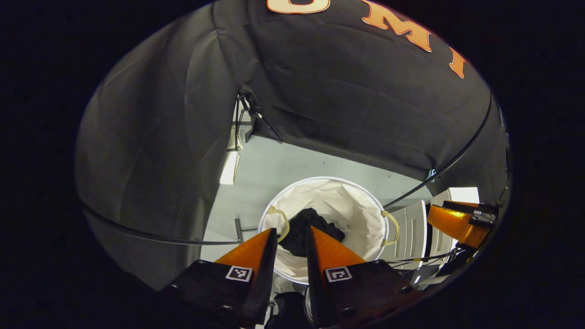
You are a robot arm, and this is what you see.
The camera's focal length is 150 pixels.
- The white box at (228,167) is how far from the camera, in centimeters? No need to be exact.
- around 88 cm
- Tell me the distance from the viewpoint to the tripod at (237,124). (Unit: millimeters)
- around 857 mm
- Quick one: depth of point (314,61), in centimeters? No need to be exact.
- around 51 cm
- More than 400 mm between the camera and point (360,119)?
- yes
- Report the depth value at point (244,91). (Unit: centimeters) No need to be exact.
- around 74 cm
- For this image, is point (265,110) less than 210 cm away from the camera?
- yes
